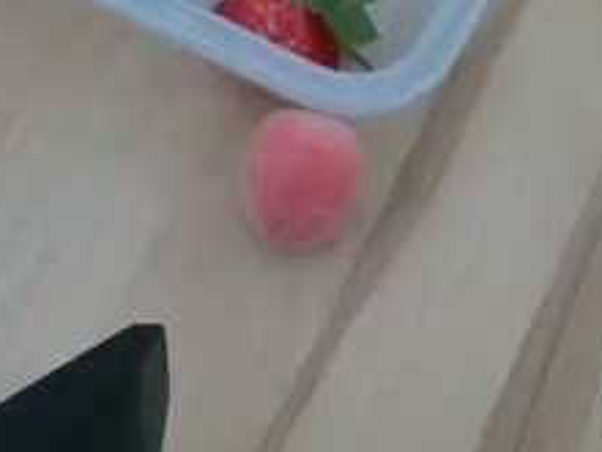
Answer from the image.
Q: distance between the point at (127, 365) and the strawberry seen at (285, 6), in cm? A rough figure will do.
Going straight from the point at (127, 365) to the strawberry seen at (285, 6) covers 13 cm.
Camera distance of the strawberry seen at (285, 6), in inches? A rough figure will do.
Relative to the camera, the strawberry seen at (285, 6) sits at a depth of 8 in.
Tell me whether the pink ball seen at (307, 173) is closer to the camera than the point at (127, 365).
no
